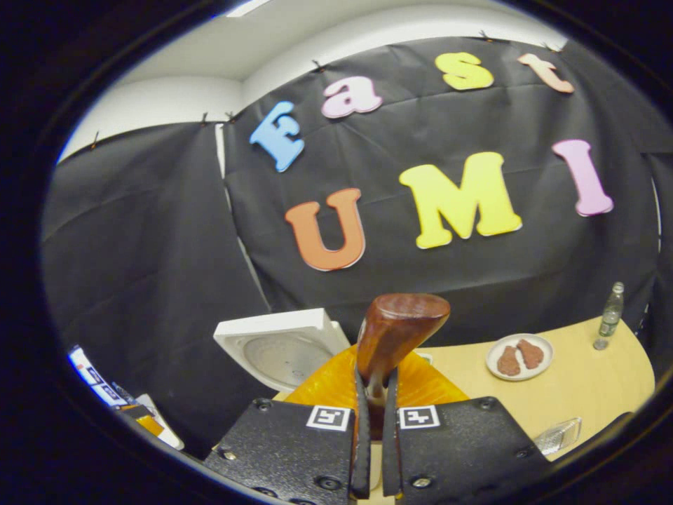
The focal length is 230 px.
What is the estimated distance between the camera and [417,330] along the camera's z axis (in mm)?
71

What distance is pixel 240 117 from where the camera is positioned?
34.47 inches

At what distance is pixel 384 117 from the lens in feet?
2.17

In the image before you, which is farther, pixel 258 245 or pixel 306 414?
pixel 258 245

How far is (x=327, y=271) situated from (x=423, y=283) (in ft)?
1.19

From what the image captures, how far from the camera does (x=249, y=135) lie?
87.6cm

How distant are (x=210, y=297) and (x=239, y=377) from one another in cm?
45.5

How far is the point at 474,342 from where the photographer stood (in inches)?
24.93

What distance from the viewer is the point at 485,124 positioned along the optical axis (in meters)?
0.51

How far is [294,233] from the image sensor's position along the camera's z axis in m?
0.91

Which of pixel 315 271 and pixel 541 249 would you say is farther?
pixel 315 271

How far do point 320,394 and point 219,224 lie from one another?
93.6 cm

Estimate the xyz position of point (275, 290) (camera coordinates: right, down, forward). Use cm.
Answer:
(-28.0, 19.0, 98.5)

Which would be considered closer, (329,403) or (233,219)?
(329,403)

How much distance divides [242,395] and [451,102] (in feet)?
5.51

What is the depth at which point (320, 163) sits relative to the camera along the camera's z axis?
2.627 ft

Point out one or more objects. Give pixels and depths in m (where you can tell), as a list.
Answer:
- bottle [609, 315]
- white sink [276, 347]: 0.325 m
- wooden table [574, 389]
- wooden spoon [394, 333]: 0.074 m

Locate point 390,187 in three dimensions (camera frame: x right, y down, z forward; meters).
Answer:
(0.176, -0.248, 0.709)
